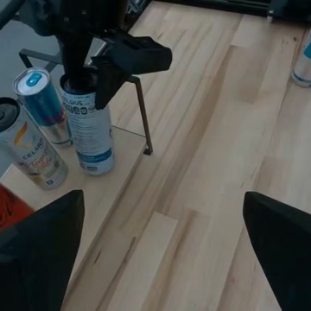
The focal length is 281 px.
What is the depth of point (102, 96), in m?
0.316
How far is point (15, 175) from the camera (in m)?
0.466
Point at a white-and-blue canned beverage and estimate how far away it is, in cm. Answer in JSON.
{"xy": [88, 125], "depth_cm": 35.5}
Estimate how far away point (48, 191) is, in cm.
44.4
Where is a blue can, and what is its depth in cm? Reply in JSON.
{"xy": [44, 104], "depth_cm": 38.9}
